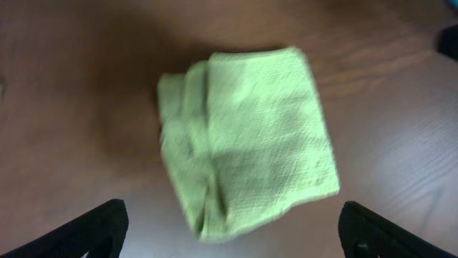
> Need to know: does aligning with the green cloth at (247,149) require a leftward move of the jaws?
no
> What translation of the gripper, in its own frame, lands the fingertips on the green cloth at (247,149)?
right 0.016 m, down 0.041 m and forward 0.118 m
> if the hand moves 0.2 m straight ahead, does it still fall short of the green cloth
no
